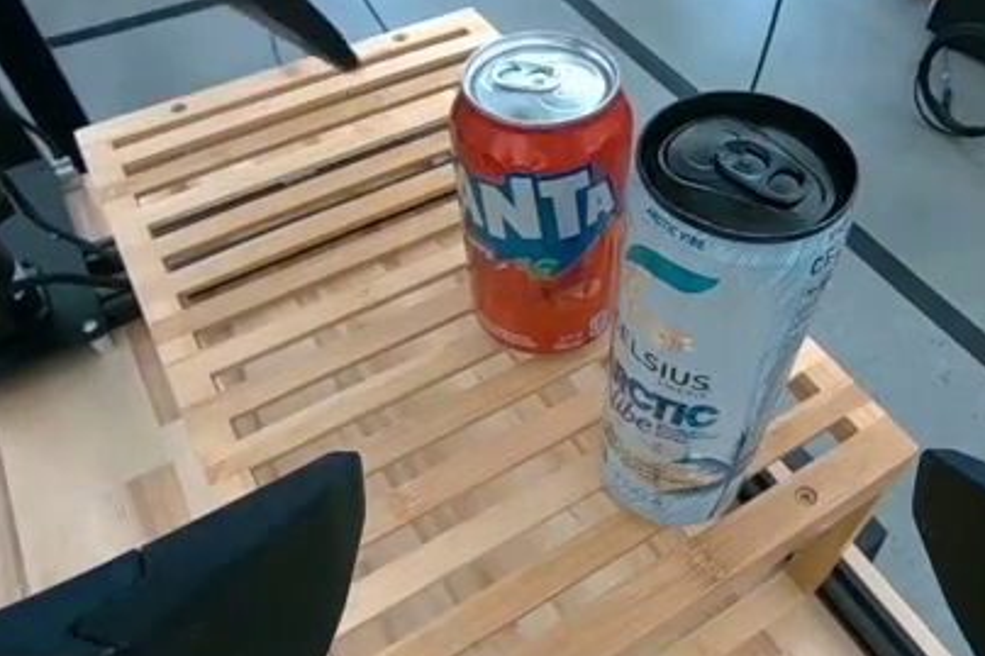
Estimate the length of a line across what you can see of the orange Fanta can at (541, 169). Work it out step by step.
True size: about 12.5 cm
Edge pixels: (541, 35), (541, 352)
Size in pixels = 352 - 35 = 317 px
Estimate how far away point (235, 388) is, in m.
0.337
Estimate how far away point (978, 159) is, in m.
1.990
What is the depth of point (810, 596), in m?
0.454
